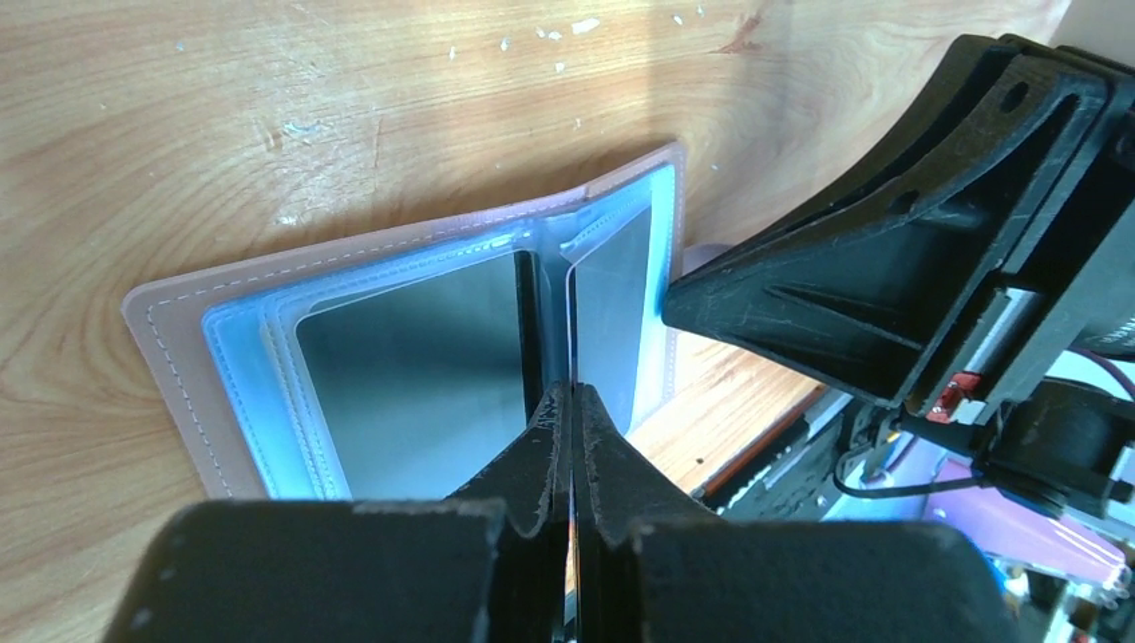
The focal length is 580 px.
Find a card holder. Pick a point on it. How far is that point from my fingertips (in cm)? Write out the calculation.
Where the fingertips would meet: pixel (572, 395), depth ≈ 14.9 cm
Card holder: pixel (356, 355), depth ≈ 13.1 cm
Forward = object depth - fingertip depth = 13.1 - 14.9 = -1.8 cm
Right of the fingertips ≈ -4.9 cm
Down from the fingertips ≈ -1.1 cm
Straight-line distance = sqrt(forward^2 + right^2 + down^2) = sqrt((-1.8)^2 + (-4.9)^2 + (-1.1)^2) = 5.3 cm
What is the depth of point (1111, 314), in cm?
15.2
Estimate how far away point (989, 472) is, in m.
0.41
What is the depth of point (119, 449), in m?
0.11
